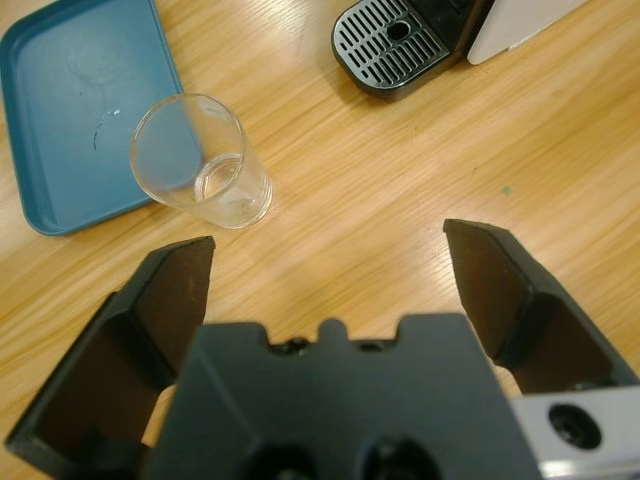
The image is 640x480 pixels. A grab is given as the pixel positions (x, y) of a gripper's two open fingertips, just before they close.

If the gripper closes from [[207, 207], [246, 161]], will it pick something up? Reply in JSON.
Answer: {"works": false, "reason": "too_narrow"}

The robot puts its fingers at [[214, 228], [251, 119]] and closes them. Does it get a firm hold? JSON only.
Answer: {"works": true}

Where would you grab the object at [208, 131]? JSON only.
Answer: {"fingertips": [[158, 209], [247, 117]]}

